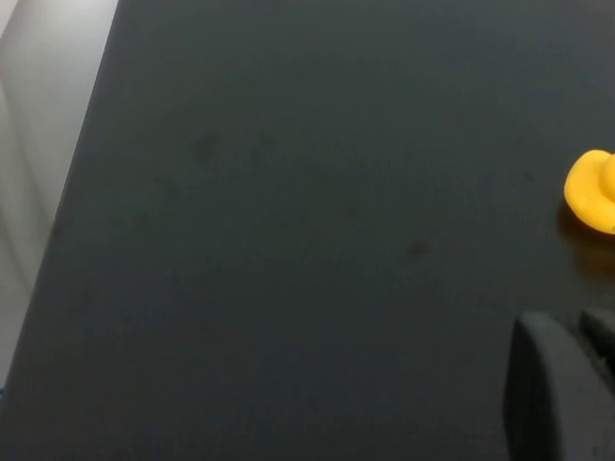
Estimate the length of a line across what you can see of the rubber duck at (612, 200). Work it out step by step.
Actual size: about 4.5 cm
Opposite edges: (612, 154), (612, 232)
Apparent size = 232 - 154 = 78 px
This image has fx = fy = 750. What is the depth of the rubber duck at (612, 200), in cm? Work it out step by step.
Distance = focal length * actual size / apparent size = 750 * 4.5 / 78 = 43.3 cm
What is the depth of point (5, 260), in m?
0.919
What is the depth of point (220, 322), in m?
0.387
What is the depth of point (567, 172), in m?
0.475
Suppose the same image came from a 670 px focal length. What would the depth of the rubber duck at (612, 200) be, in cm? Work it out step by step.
Distance = focal length * actual size / apparent size = 670 * 4.5 / 78 = 38.7 cm
